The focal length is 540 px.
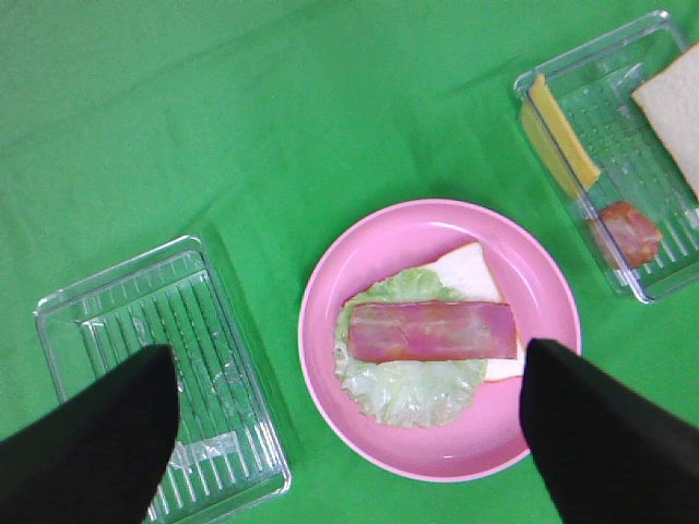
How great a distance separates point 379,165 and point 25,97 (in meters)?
0.331

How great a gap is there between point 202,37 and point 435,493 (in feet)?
1.446

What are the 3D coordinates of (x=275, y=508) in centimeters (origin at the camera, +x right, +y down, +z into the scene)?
(-5.5, 20.8, 41.8)

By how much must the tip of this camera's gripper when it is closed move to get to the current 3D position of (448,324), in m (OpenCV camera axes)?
(0.076, 0.033, 0.284)

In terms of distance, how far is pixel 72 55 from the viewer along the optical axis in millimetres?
506

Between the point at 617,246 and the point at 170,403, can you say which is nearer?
the point at 170,403

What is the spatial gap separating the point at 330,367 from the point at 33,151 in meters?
0.329

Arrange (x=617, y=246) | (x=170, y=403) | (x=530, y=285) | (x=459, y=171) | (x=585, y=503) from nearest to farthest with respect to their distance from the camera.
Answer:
(x=585, y=503) → (x=170, y=403) → (x=617, y=246) → (x=530, y=285) → (x=459, y=171)

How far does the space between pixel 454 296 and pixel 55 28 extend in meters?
0.443

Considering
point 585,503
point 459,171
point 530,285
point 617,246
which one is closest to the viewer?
point 585,503

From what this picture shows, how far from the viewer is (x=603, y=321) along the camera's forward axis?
43.6cm

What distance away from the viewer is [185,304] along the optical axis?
0.453 m

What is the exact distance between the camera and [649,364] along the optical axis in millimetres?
428

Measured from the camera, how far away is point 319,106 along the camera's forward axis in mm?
485

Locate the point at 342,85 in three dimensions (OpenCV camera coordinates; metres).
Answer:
(-0.004, -0.138, 0.487)

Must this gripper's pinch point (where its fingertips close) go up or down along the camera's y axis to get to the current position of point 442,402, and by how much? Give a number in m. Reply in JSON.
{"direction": "down", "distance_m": 0.091}

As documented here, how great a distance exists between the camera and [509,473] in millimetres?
416

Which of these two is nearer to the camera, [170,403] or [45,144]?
[170,403]

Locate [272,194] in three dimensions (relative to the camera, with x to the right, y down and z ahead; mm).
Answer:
(-65, -38, 469)

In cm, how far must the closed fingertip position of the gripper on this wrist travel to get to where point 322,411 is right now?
29.6

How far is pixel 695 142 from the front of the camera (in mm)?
425

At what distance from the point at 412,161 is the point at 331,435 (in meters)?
0.237

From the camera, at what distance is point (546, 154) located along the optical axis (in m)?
0.445

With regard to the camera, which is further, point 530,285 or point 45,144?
point 45,144

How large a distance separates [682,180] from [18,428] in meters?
0.582

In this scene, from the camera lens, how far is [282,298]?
0.450m

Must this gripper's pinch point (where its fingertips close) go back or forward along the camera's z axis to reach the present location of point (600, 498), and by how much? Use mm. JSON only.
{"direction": "back", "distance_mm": 31}
